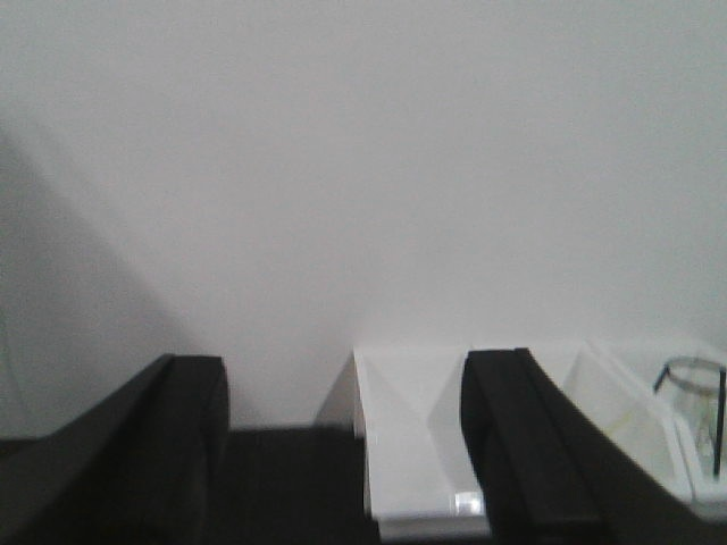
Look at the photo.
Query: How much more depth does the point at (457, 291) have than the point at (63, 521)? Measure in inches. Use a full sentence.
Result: Along the optical axis, the point at (457, 291) is offset behind the point at (63, 521) by 25.5 inches.
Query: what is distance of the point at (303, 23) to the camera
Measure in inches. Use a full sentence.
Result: The depth at the point at (303, 23) is 24.0 inches.
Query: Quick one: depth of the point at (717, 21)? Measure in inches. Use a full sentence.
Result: The distance from the camera to the point at (717, 21) is 25.1 inches.
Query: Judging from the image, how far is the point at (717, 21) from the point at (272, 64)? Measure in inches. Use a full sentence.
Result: The vector from the point at (717, 21) to the point at (272, 64) has a length of 19.9 inches.
